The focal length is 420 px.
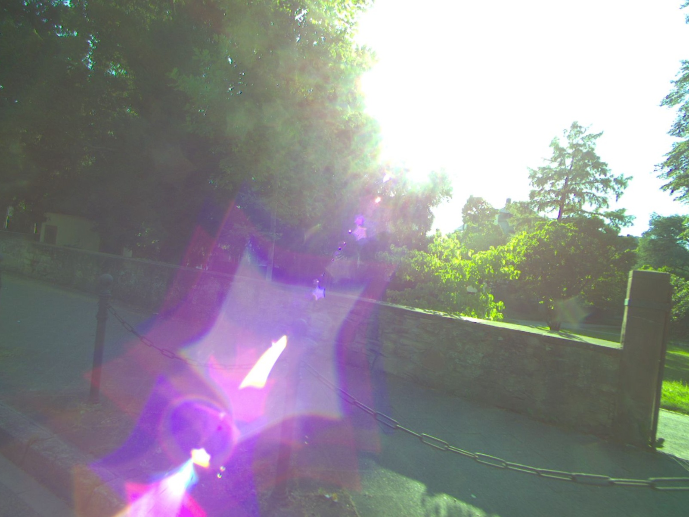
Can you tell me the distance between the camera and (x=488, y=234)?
6223cm

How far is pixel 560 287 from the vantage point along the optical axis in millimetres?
32886

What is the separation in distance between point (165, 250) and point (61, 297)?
4900mm

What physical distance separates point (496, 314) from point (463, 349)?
2.68m

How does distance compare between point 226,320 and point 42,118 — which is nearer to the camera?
point 226,320

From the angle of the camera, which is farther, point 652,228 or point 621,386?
point 652,228

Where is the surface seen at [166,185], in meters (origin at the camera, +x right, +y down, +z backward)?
(-5.30, -2.09, -12.47)

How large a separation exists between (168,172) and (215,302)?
22.6 ft

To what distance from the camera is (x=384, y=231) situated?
72.2ft

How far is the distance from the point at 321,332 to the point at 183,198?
870 centimetres

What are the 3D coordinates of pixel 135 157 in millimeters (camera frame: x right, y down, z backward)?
(-5909, -2764, -11846)

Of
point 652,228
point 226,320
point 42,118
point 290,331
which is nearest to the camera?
point 290,331

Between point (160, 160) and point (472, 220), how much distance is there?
54425 mm

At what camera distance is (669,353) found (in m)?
4.22

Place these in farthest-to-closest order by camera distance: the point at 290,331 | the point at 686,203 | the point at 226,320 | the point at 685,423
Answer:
the point at 686,203
the point at 685,423
the point at 226,320
the point at 290,331

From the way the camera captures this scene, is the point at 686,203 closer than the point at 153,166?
No

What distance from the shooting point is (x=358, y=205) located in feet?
67.0

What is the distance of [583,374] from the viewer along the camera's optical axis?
14.2ft

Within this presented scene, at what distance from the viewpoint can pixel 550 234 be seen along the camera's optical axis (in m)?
35.4

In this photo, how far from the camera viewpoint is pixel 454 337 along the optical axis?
16.4 ft

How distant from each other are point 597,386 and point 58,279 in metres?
10.8

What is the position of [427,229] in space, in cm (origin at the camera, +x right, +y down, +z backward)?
(349, -117, -1818)

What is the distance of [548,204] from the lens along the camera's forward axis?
179 feet
